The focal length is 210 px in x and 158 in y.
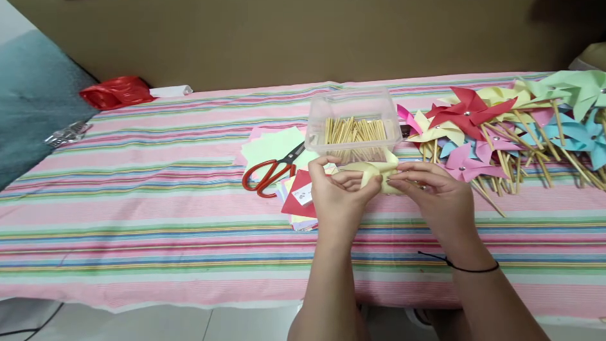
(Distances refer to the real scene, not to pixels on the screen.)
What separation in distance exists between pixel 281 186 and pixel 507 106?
414mm

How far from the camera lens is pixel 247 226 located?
396 mm

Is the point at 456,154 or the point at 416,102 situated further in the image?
the point at 416,102

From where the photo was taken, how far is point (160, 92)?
2.510ft

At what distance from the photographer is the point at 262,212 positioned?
1.322ft

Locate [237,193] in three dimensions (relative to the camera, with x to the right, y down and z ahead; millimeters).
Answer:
(-124, 56, 438)

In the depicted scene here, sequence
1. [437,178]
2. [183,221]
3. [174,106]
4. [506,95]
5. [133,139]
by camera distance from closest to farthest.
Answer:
1. [437,178]
2. [506,95]
3. [183,221]
4. [133,139]
5. [174,106]

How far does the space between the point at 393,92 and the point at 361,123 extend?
7.33 inches

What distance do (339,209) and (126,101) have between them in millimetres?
909

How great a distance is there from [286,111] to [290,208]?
0.358 meters

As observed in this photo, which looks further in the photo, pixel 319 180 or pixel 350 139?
pixel 350 139

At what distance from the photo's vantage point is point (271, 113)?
56.7 centimetres

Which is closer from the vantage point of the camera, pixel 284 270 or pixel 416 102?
pixel 284 270

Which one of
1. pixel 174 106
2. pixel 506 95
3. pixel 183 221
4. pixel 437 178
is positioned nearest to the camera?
pixel 437 178

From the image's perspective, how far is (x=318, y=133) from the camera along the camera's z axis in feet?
1.556

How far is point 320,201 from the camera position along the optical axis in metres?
0.234

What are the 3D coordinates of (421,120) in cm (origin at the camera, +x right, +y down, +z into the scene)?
(23.6, -13.2, 36.8)

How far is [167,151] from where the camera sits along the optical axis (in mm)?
558

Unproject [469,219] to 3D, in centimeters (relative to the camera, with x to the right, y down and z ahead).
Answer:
(16.8, 6.6, 19.3)

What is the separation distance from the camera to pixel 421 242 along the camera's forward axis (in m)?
0.308

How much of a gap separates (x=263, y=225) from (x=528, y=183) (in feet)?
1.575

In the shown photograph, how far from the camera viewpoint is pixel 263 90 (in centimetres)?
64.9

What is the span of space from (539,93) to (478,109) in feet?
0.309
